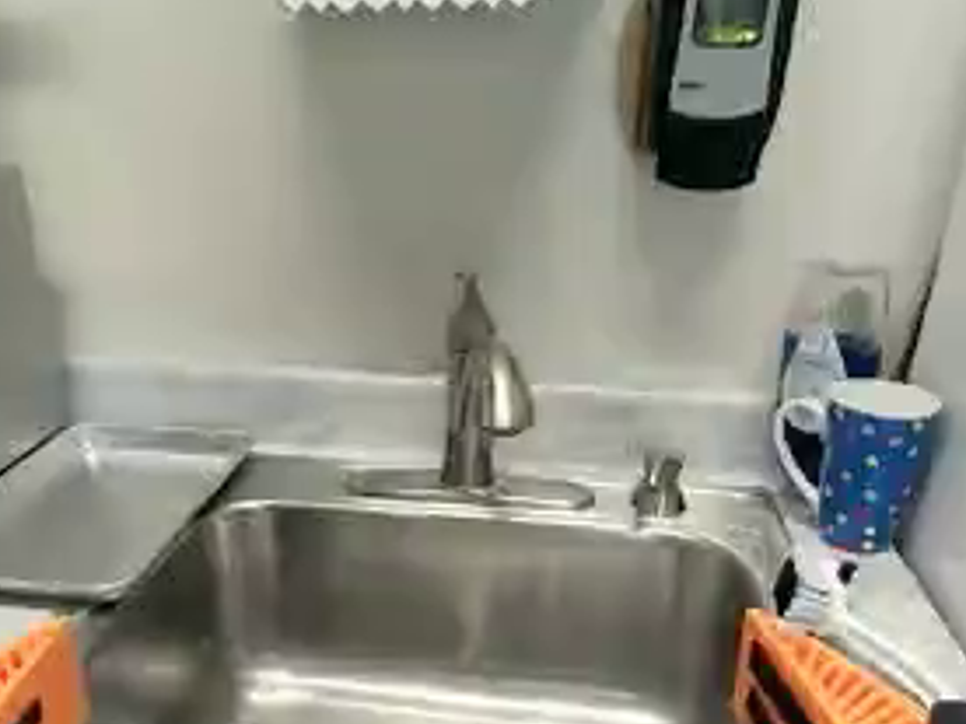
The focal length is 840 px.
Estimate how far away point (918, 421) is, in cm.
69.6
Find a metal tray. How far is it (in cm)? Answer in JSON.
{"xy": [78, 519], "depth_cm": 83.9}
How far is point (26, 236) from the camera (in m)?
0.88
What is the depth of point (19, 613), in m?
0.70
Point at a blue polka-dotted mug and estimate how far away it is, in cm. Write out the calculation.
Location: (880, 421)
Edges: (837, 547), (865, 378)
Span in pixels = sqrt((865 - 837)**2 + (547 - 378)**2) = 171 px
Actual span ~ 15.4 cm
Distance = focal length * actual span / span in pixels = 840 * 15.4 / 171 = 75.6 cm
